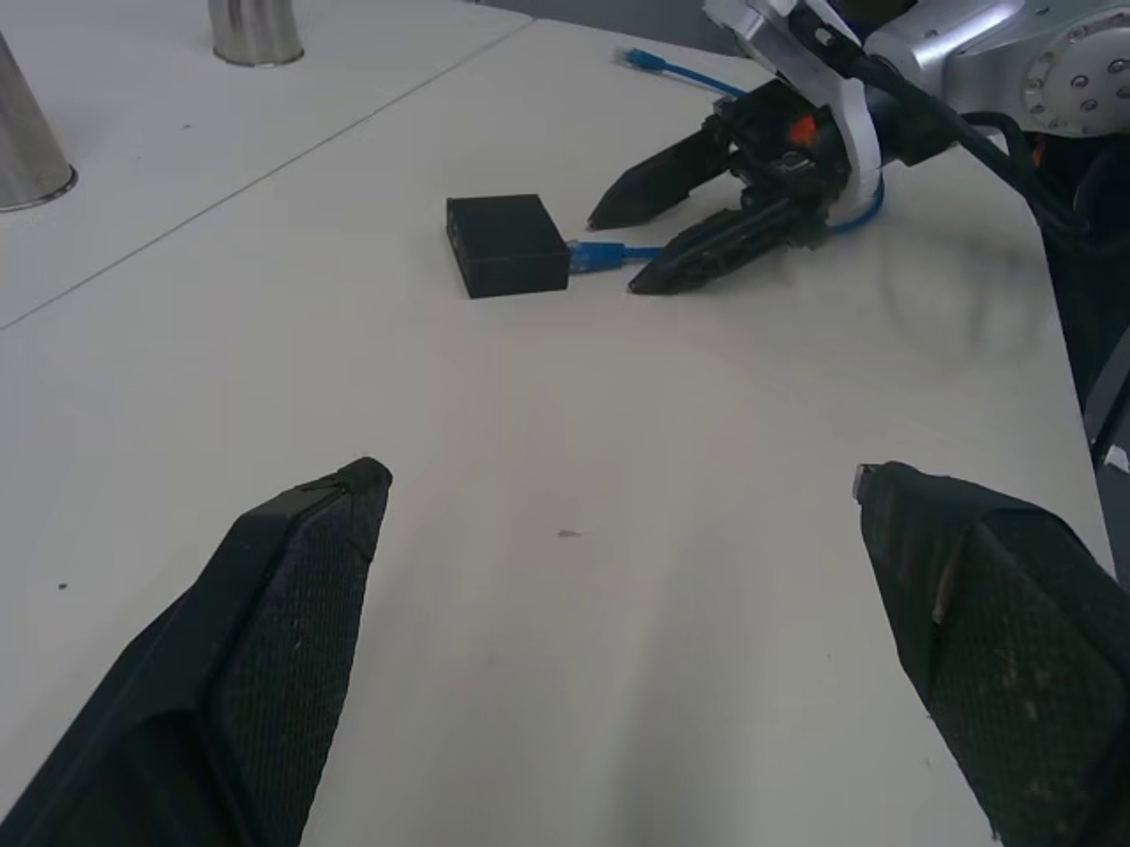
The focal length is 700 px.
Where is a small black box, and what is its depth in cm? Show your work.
Location: (507, 246)
Opposite edges: (453, 248), (564, 243)
Span in pixels = √((564 − 453)² + (248 − 243)²) = 111 px
True span ≈ 4.7 cm
Depth = focal length × true span / span in pixels = 700 × 4.7 / 111 = 29.6 cm
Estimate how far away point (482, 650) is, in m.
0.179
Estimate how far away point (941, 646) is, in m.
0.079
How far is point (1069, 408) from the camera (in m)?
0.284
